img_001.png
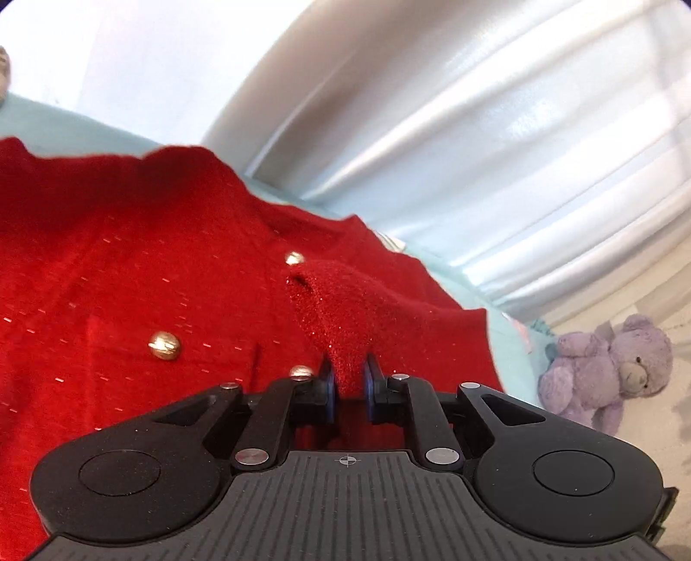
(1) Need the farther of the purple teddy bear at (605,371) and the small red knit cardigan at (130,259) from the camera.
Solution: the purple teddy bear
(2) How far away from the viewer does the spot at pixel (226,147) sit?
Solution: approx. 12.5 in
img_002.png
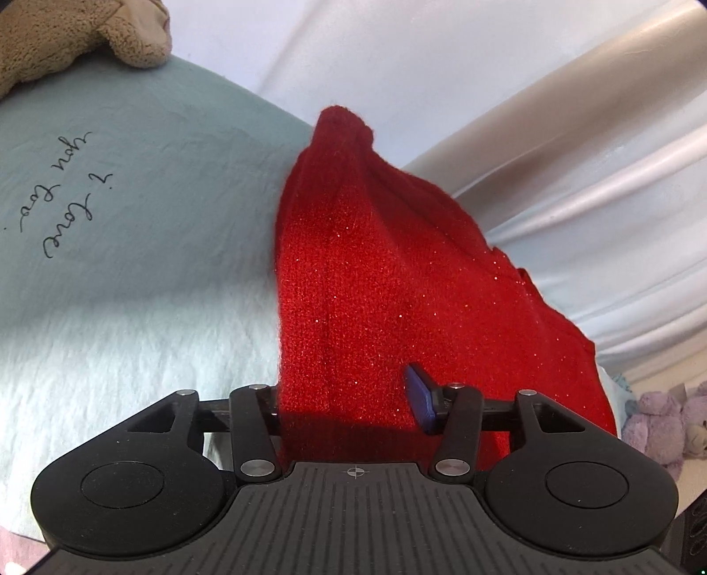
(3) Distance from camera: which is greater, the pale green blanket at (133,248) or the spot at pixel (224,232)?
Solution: the spot at pixel (224,232)
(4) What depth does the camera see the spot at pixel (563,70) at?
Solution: approx. 7.8 in
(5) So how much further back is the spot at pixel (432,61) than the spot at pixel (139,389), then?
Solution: approx. 4.5 in
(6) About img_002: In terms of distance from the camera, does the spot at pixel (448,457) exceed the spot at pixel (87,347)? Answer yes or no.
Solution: no
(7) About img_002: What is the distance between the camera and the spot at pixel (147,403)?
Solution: approx. 4.5 in
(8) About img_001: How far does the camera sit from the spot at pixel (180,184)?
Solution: approx. 9.2 in
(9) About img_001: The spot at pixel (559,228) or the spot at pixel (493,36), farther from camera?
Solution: the spot at pixel (559,228)
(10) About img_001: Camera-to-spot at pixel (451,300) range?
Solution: approx. 17.3 in
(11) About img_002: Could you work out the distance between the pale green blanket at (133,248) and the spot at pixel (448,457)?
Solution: approx. 6.4 in
